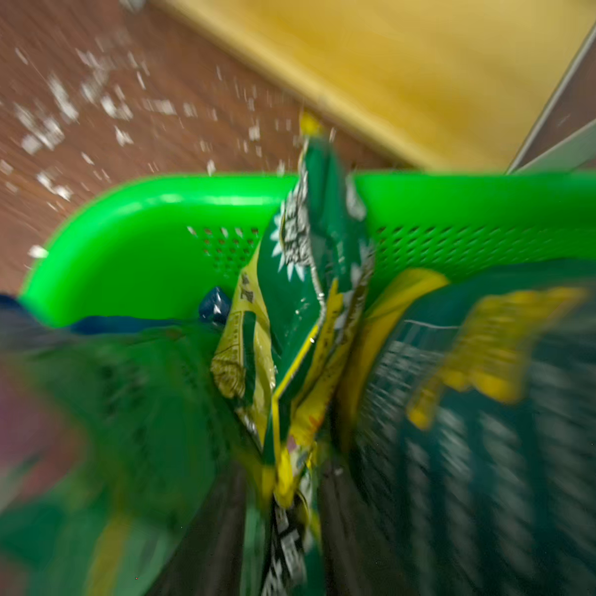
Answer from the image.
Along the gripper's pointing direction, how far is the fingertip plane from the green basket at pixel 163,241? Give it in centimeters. 8.6 centimeters
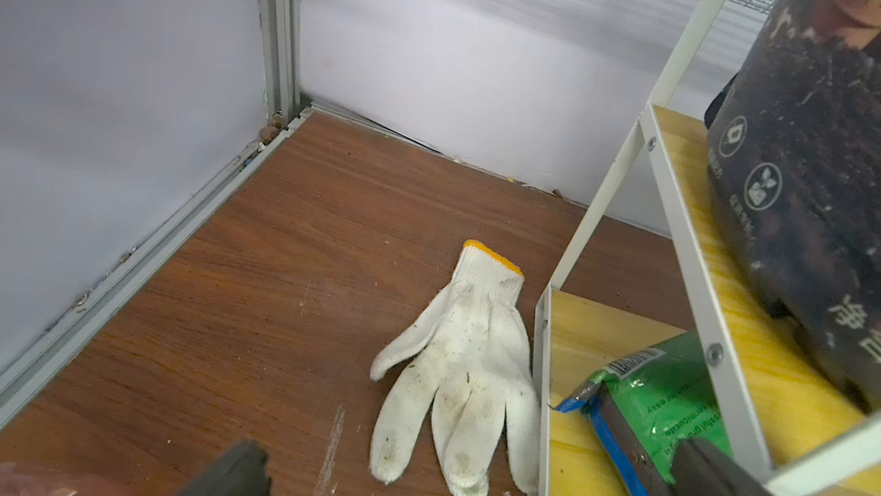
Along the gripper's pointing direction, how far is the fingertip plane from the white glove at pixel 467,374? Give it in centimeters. 16.9 centimeters
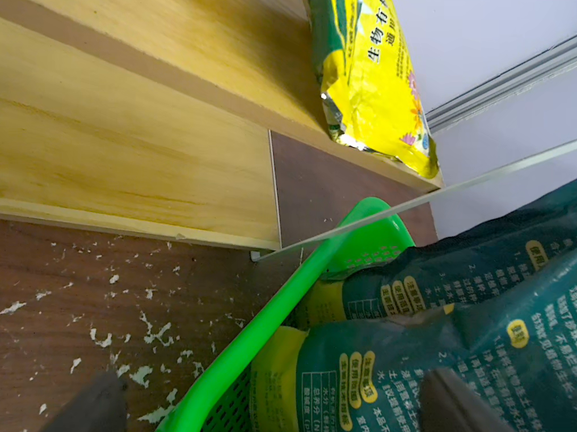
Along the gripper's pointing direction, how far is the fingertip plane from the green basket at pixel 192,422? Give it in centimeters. 6.4 centimeters
